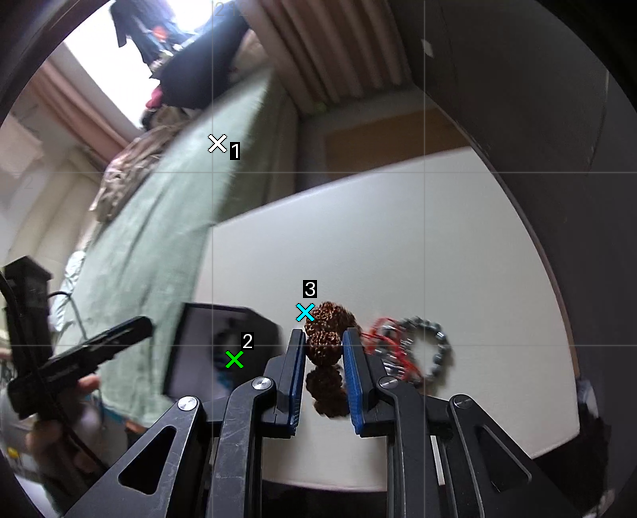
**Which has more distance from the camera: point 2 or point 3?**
point 3

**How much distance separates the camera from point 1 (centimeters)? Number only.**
65.5

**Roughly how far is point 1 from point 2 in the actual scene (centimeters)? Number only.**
72.5

